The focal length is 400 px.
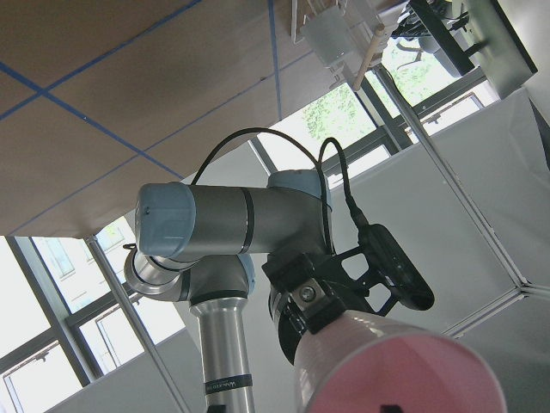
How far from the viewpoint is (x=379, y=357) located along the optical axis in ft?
0.513

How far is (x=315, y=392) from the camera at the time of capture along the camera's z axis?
0.488 feet

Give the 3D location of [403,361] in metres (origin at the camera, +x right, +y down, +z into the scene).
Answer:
(0.051, 0.061, 0.159)

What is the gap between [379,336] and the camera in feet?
0.488

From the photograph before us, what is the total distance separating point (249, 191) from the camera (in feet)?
1.379

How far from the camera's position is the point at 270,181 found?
0.484 metres

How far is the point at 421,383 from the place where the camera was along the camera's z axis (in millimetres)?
169

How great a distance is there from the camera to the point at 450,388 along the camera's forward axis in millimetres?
171

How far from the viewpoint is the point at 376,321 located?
0.549ft

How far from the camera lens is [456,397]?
17.1 centimetres
